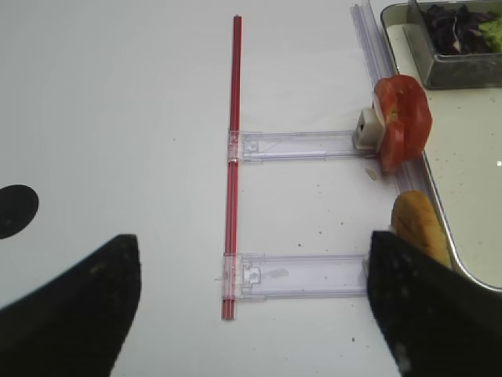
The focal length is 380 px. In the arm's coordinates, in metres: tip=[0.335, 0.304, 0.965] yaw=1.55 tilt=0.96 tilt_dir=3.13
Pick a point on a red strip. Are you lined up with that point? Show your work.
Red strip: at (232, 173)
Spot straight below the gripper: (256, 358)
Offset right in the picture: about -0.022 m
Offset up in the picture: about 0.171 m
Picture right, in the arm's axes = (cos(yaw), sin(yaw)) = (cos(1.55), sin(1.55)) = (0.021, 1.000)
Picture up, in the arm's axes = (-sin(yaw), cos(yaw)) = (-1.000, 0.021)
Move = offset right * picture right + offset up * picture up = -0.022 * (0.021, 1.000) + 0.171 * (-1.000, 0.021) = (-0.171, -0.018) m
Goal = tip + move = (0.335, 0.304) + (-0.171, -0.018) = (0.164, 0.286) m
Distance to move = sqrt((-0.171)^2 + (-0.018)^2) = 0.172 m
Lined up (within 0.02 m)? 0.172 >= 0.02, so no
